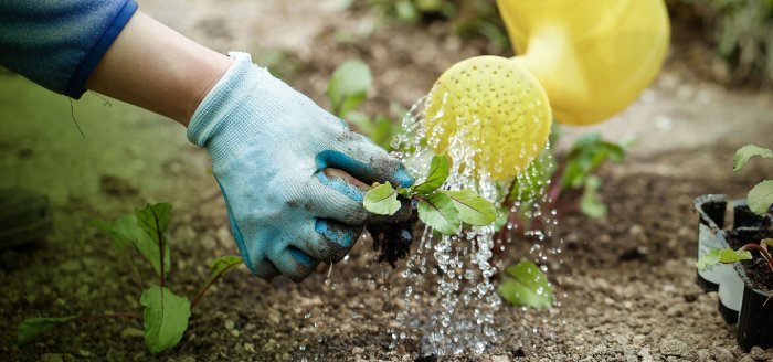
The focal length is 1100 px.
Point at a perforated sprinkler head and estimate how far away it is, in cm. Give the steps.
Pixel: (489, 115)
Endpoints: (435, 84), (543, 147)
Size in the image = √((543 − 435)² + (147 − 84)²) = 125 px
True size ≈ 9.4 cm
Distance from the camera = focal length × true size ÷ size in the image = 1100 × 9.4 ÷ 125 = 82.7 cm
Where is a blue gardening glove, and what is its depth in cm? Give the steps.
Pixel: (285, 171)
Endpoints: (225, 74), (340, 257)
Size in the image = √((340 − 225)² + (257 − 74)²) = 216 px
True size ≈ 15.3 cm
Distance from the camera = focal length × true size ÷ size in the image = 1100 × 15.3 ÷ 216 = 77.9 cm
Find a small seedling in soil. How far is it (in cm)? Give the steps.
Pixel: (156, 294)
Endpoints: (17, 344), (237, 256)
Size in the image = √((237 − 17)² + (344 − 256)²) = 237 px
True size ≈ 17.8 cm
Distance from the camera = focal length × true size ÷ size in the image = 1100 × 17.8 ÷ 237 = 82.6 cm
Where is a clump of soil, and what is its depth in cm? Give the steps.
Pixel: (393, 240)
Endpoints: (377, 259), (416, 214)
Size in the image = √((416 − 377)² + (259 − 214)²) = 60 px
True size ≈ 4.5 cm
Distance from the camera = focal length × true size ÷ size in the image = 1100 × 4.5 ÷ 60 = 82.5 cm
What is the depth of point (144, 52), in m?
0.77
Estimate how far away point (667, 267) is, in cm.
96.5
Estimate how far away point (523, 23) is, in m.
0.92
